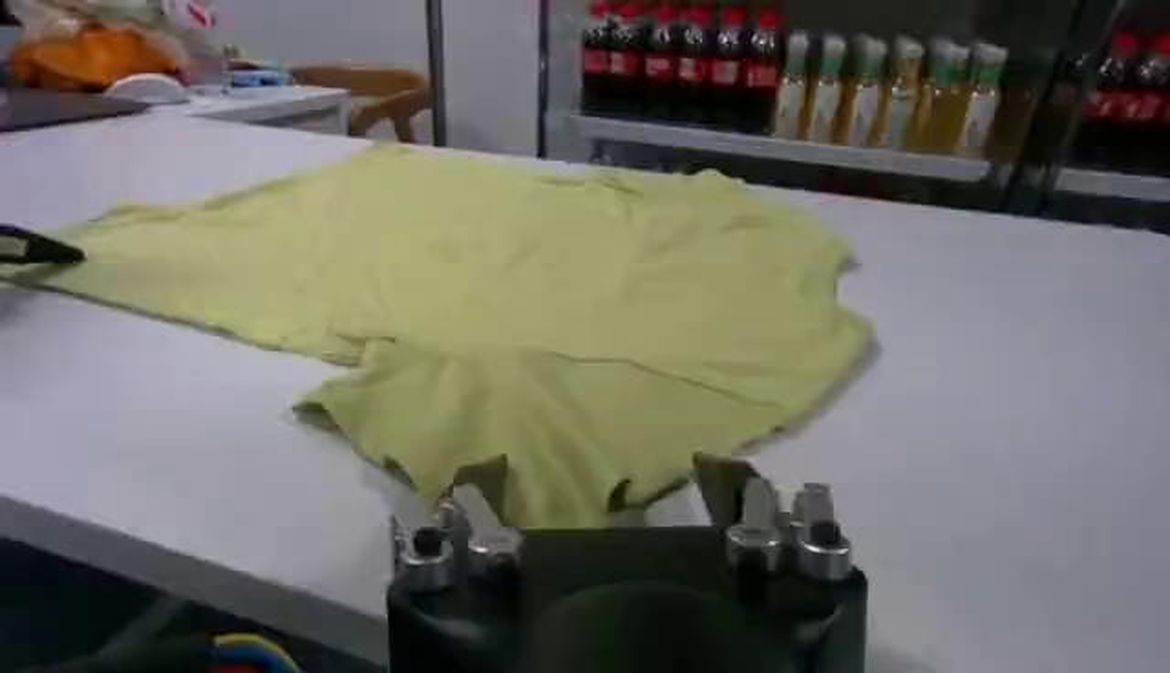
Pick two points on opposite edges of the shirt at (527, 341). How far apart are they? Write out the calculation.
Actual size ≈ 43.2 cm
Endpoints: (93, 301), (856, 372)
Size in the image = √((856 − 93)² + (372 − 301)²) = 766 px
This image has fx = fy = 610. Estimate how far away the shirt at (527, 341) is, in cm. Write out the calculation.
Depth = focal length × actual size ÷ size in the image = 610 × 43.2 ÷ 766 = 34.4 cm
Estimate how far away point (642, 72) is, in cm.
133.7
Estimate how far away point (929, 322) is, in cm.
38.2
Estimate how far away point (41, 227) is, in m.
0.445
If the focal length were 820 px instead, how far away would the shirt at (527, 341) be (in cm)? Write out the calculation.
Depth = focal length × actual size ÷ size in the image = 820 × 43.2 ÷ 766 = 46.2 cm
